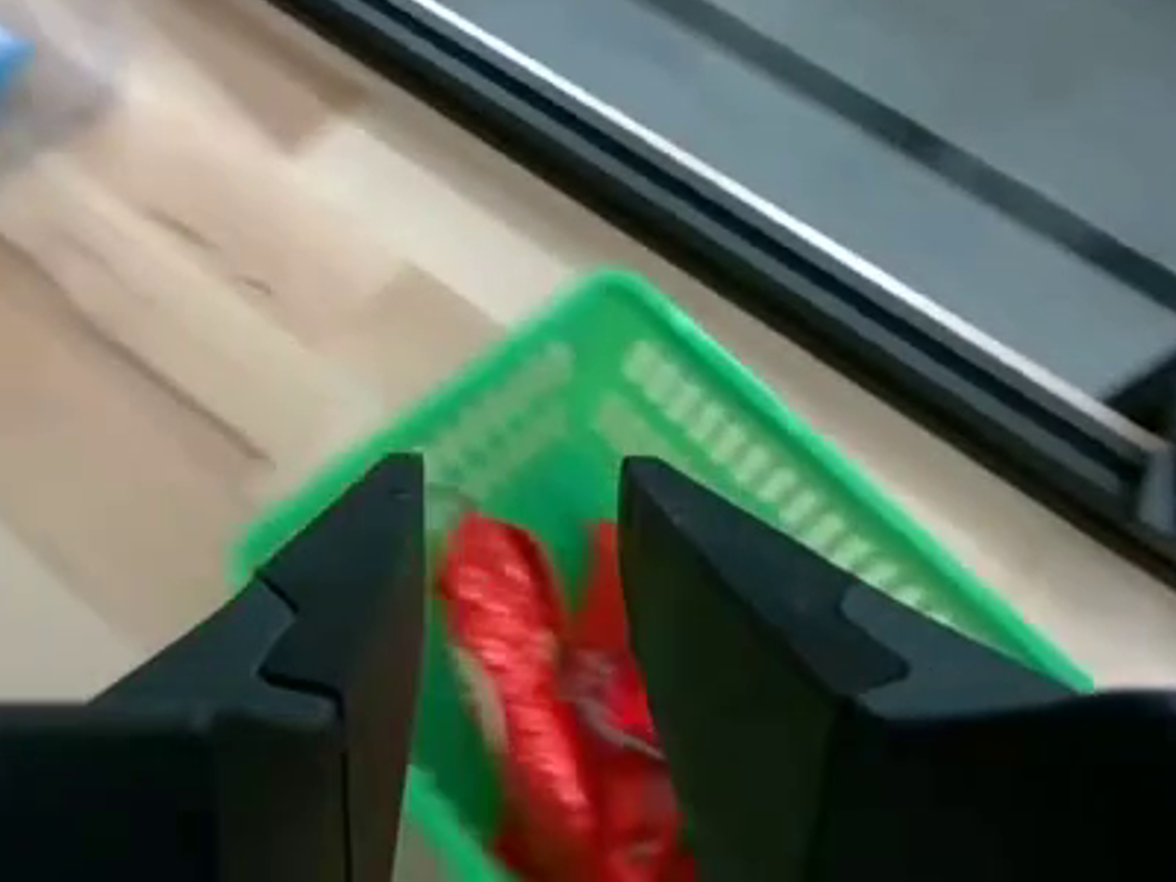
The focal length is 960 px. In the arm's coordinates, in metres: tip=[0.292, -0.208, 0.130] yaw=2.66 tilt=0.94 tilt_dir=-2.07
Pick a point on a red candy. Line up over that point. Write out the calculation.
Red candy: at (530, 677)
Spot straight below the gripper: (496, 701)
Gap right in the picture: about 0.007 m
Gap up in the picture: about 0.005 m
Picture right, in the arm's axes = (cos(yaw), sin(yaw)) = (cos(2.66), sin(2.66)) = (-0.886, 0.463)
Picture up, in the arm's axes = (-sin(yaw), cos(yaw)) = (-0.463, -0.886)
Move = gap right * picture right + gap up * picture up = 0.007 * (-0.886, 0.463) + 0.005 * (-0.463, -0.886) = (-0.009, -0.001) m
Target = tip + move = (0.292, -0.208) + (-0.009, -0.001) = (0.283, -0.209) m
Length of the move = sqrt((-0.009)^2 + (-0.001)^2) = 0.009 m
Lined up to begin with (within 0.02 m)? 0.009 < 0.02, so yes
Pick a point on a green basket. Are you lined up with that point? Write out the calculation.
Green basket: at (754, 460)
Spot straight below the gripper: (496, 701)
Gap right in the picture: about 0.059 m
Gap up in the picture: about 0.052 m
Picture right, in the arm's axes = (cos(yaw), sin(yaw)) = (cos(2.66), sin(2.66)) = (-0.886, 0.463)
Picture up, in the arm's axes = (-sin(yaw), cos(yaw)) = (-0.463, -0.886)
Move = gap right * picture right + gap up * picture up = 0.059 * (-0.886, 0.463) + 0.052 * (-0.463, -0.886) = (-0.076, -0.019) m
Target = tip + move = (0.292, -0.208) + (-0.076, -0.019) = (0.216, -0.227) m
Length of the move = sqrt((-0.076)^2 + (-0.019)^2) = 0.078 m
Lined up (within 0.02 m)? 0.078 >= 0.02, so no
